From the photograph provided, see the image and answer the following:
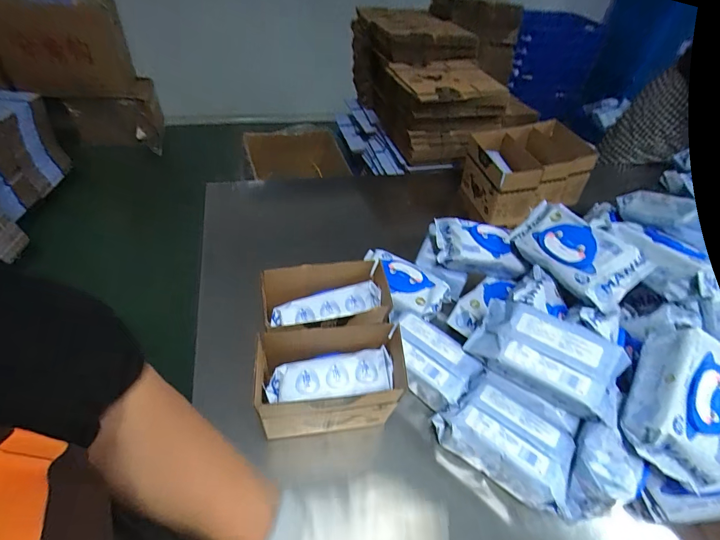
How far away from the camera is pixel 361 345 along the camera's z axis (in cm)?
55.4

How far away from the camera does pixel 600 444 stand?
51.5cm

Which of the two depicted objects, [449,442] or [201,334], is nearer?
[449,442]

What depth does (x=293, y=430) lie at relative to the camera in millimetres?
540

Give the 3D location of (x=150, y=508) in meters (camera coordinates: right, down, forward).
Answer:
(-0.155, 0.177, 0.275)

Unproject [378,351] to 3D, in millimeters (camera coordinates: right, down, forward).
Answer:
(28, 122, 556)

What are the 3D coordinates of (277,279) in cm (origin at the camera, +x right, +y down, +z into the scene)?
(-13.1, 1.5, 58.8)

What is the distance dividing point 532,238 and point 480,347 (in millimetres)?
236

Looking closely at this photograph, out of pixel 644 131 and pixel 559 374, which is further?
pixel 644 131

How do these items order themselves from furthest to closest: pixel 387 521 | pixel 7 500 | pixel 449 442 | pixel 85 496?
pixel 449 442, pixel 387 521, pixel 85 496, pixel 7 500

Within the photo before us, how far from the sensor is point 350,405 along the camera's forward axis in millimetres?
487

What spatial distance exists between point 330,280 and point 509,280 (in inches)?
14.69

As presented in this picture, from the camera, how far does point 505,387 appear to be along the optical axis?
59.1 centimetres

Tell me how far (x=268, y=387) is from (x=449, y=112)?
0.897 metres

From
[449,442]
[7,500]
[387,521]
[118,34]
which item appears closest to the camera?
[7,500]

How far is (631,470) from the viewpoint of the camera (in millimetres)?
493

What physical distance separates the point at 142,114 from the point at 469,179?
193.3cm

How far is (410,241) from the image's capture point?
4.850 feet

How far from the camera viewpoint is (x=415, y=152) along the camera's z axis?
3.658 ft

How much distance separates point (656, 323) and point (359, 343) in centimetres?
48.2

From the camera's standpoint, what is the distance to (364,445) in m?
0.629

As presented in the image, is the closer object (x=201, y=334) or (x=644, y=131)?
(x=201, y=334)

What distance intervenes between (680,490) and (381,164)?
112.5cm
